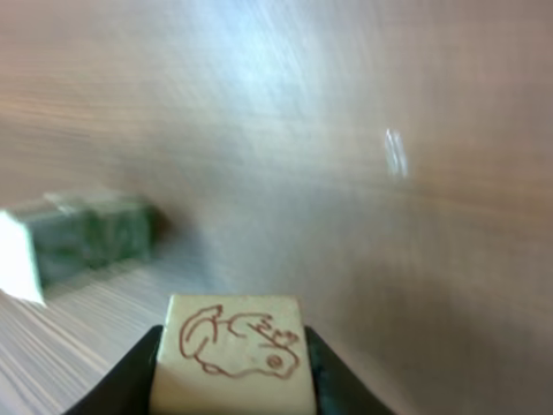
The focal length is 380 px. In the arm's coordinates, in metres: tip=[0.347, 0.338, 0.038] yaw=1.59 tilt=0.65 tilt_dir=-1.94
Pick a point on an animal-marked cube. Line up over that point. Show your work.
Animal-marked cube: pixel (232, 344)
Spot straight below the gripper: (311, 283)
Error right in the image ≈ 0.009 m, after correcting for the viewing angle (in raw pixels, the point is left of the landing spot)
Error up in the image ≈ 0.011 m, after correcting for the viewing angle (in raw pixels, the point is below the landing spot)
Image right, in the arm's axes = (cos(yaw), sin(yaw)) = (cos(1.59), sin(1.59)) = (-0.019, 1.000)
Image up, in the arm's axes = (-sin(yaw), cos(yaw)) = (-1.000, -0.019)
Move = error right · image right + error up · image up = 0.009 · (-0.019, 1.000) + 0.011 · (-1.000, -0.019) = (-0.011, 0.009) m
Goal = tip + move = (0.347, 0.338) + (-0.011, 0.009) = (0.336, 0.347) m
Length of the move = √((-0.011)² + 0.009²) = 0.014 m
Lined up before the move (within 0.02 m)? 0.014 < 0.02, so yes
